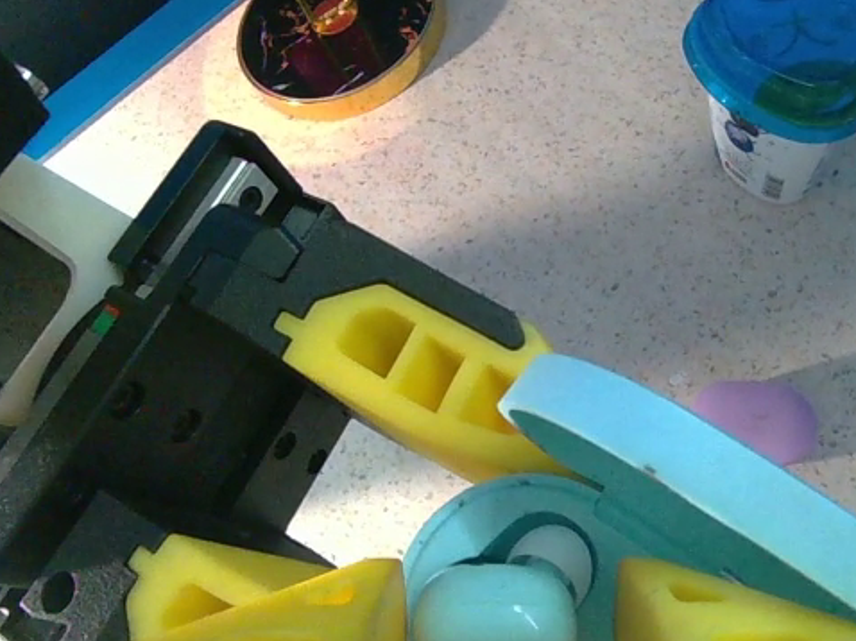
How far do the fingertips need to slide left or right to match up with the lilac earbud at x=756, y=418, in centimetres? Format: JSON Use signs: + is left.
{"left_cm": -12.1}
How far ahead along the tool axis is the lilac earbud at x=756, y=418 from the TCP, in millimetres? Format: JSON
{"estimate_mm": 215}
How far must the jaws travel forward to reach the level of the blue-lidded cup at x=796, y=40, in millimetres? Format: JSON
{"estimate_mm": 279}
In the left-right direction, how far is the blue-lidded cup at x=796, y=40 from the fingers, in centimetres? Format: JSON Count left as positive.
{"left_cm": -13.4}
